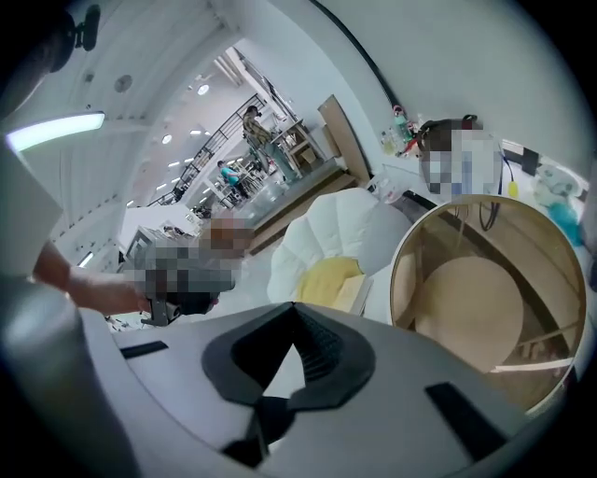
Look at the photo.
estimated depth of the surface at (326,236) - 872 millimeters
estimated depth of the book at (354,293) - 504 millimeters
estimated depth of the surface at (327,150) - 2062 millimeters
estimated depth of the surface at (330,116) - 1341 millimeters
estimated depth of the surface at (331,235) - 849 millimeters
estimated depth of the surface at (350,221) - 724 millimeters
